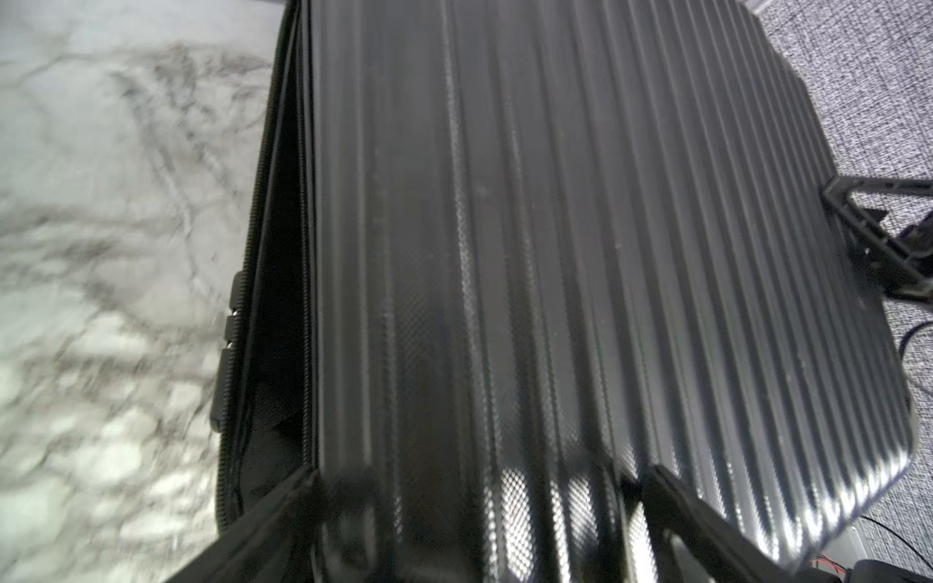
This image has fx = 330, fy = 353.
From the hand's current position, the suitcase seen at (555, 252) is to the right.
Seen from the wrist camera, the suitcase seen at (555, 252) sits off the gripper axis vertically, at 5.4 cm up.
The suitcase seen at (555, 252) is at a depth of 9.9 cm.
